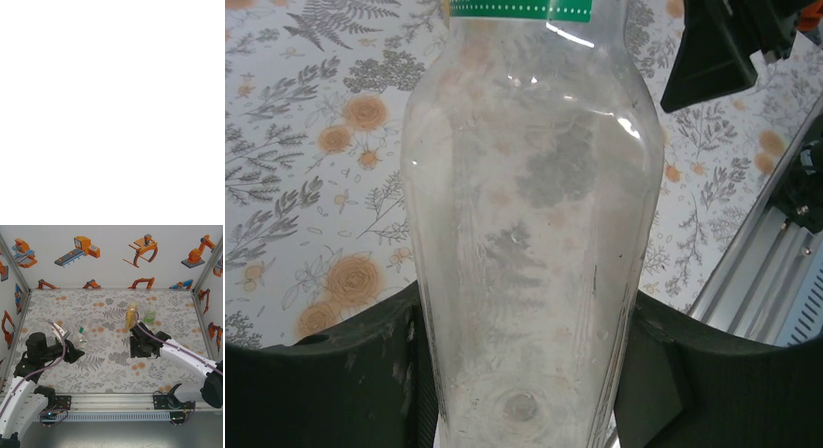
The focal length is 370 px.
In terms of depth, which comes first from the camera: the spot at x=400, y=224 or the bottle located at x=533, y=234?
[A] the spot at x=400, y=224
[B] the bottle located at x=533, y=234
B

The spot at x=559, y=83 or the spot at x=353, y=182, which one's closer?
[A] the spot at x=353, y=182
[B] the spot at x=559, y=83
B

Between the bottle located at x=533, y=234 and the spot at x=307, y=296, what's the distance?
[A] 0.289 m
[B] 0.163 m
A

